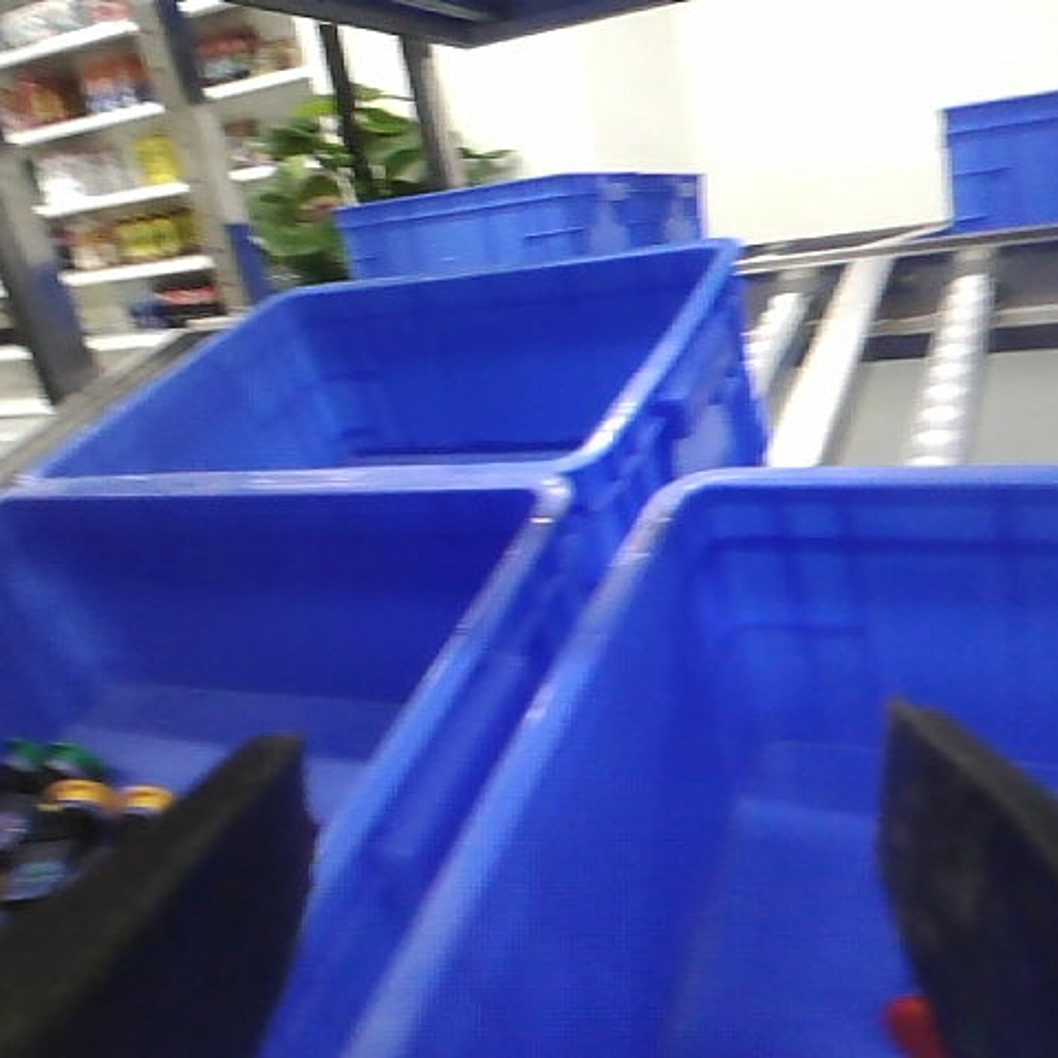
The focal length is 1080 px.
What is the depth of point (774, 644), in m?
0.526
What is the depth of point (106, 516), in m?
0.670
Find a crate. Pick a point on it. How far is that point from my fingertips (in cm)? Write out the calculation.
Where the fingertips would meet: pixel (598, 801), depth: about 11.7 cm
Crate: pixel (574, 214), depth: about 160.7 cm
Ahead = object depth - fingertip depth = 160.7 - 11.7 = 149.0 cm
Right of the fingertips: about 0.2 cm
Down from the fingertips: about -45.9 cm
Distance = sqrt(ahead^2 + right^2 + down^2) = sqrt(149.0^2 + 0.2^2 + (-45.9)^2) = 155.9 cm
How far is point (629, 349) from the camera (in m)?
0.842
